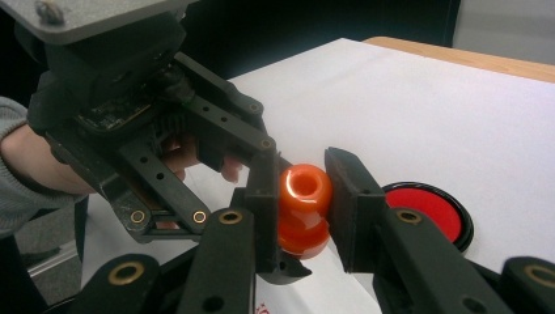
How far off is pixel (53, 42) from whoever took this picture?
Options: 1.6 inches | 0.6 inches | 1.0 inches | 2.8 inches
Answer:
2.8 inches
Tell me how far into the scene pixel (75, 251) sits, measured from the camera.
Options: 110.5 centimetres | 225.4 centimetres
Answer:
110.5 centimetres
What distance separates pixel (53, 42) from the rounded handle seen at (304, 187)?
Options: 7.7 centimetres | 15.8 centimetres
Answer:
7.7 centimetres
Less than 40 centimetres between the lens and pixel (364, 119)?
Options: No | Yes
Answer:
Yes
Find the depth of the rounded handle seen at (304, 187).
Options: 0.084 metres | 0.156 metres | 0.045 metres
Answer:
0.084 metres
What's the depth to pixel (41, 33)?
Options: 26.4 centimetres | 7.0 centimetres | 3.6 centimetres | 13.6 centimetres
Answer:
7.0 centimetres
